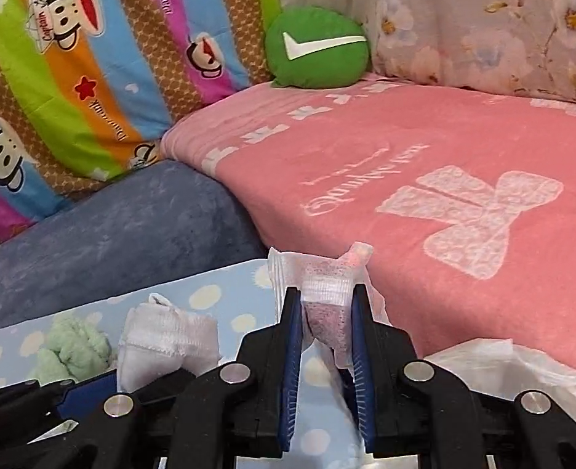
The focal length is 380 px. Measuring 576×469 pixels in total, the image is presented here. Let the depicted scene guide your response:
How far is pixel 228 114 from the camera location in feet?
3.537

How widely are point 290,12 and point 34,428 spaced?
1.324m

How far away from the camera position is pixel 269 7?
3.722 feet

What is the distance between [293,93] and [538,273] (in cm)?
97.8

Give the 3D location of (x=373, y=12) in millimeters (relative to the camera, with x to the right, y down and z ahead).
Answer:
(255, -687, 1020)

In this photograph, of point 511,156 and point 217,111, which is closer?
point 511,156

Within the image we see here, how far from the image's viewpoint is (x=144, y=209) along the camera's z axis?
86.5cm

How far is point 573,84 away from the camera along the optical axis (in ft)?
2.160

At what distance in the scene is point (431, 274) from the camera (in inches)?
16.77

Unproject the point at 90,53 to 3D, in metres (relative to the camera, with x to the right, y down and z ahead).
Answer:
(-0.537, -0.460, 0.832)

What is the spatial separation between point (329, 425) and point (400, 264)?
21.4 centimetres

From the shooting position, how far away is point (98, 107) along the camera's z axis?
0.921m

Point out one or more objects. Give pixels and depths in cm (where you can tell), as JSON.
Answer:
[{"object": "white plastic bag", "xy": [528, 384]}, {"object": "pink blanket", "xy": [540, 224], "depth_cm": 43.4}, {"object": "green cushion", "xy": [319, 48], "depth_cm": 112.7}, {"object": "blue-grey cushion", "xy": [122, 230], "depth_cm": 80.6}]

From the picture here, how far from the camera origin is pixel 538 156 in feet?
1.848

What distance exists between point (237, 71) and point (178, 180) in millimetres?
459

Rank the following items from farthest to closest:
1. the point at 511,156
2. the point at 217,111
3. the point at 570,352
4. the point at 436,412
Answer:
the point at 217,111 → the point at 511,156 → the point at 570,352 → the point at 436,412

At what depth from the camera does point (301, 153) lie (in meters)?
0.779

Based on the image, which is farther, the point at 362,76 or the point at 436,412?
the point at 362,76
